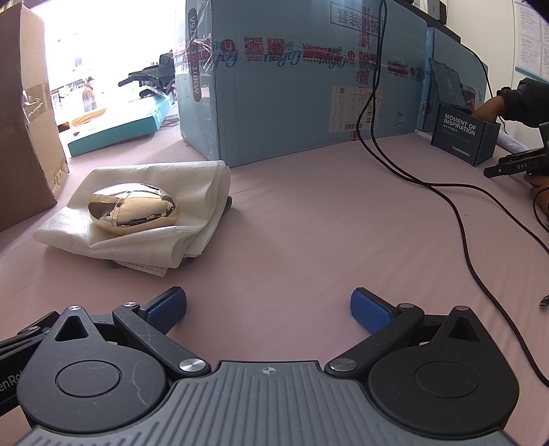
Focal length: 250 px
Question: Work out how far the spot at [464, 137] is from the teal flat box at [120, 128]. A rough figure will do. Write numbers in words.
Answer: Sixty-six centimetres.

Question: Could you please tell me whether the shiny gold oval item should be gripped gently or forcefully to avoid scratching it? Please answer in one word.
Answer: Gently

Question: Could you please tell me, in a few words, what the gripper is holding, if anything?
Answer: Nothing; the gripper is empty.

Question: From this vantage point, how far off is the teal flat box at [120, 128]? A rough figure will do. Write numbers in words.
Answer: Forty centimetres.

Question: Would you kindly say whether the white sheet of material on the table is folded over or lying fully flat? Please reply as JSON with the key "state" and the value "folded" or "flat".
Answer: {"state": "folded"}

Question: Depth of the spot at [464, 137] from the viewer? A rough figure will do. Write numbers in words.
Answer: Thirty-six centimetres.

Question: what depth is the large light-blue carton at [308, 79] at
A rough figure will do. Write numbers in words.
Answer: Twenty-nine centimetres.

